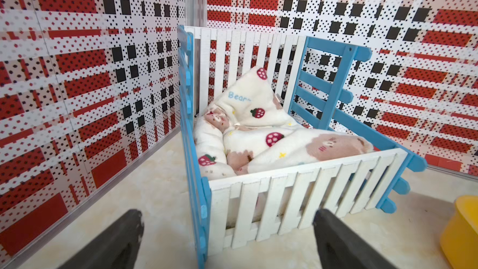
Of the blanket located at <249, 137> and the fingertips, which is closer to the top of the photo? the blanket located at <249, 137>
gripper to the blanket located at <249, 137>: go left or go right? right
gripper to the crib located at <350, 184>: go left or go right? right
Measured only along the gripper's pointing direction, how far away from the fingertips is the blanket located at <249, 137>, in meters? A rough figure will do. 0.21 m
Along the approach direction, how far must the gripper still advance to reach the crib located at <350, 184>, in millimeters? 112 mm
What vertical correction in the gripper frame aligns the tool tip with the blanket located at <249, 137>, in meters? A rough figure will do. 0.09 m down
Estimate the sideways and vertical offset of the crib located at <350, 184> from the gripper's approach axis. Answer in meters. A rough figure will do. 0.16 m right, 0.09 m down
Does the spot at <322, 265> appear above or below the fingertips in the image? below
